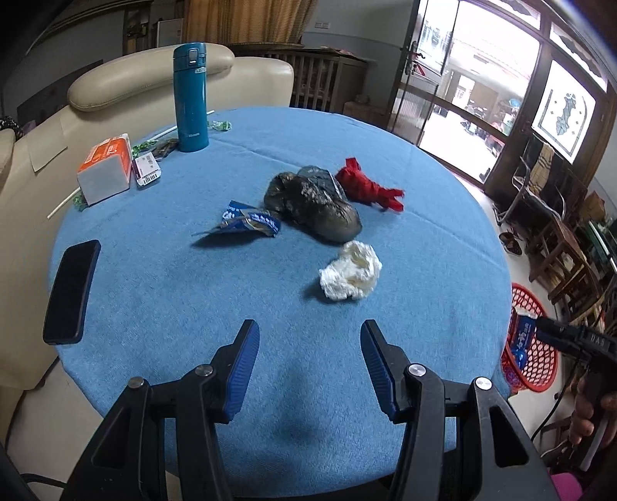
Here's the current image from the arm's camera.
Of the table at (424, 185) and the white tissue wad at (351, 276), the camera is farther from the table.
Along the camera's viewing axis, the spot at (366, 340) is 10.8 centimetres out.
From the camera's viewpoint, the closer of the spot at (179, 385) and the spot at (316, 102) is the spot at (179, 385).
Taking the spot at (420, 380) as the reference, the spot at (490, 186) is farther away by 185.3 centimetres.
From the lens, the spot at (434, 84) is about 145.5 centimetres away.
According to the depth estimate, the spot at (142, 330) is 17.3 centimetres from the camera.
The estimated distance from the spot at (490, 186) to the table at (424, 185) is 242.1 centimetres.
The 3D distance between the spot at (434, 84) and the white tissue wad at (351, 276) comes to 236.2 centimetres.
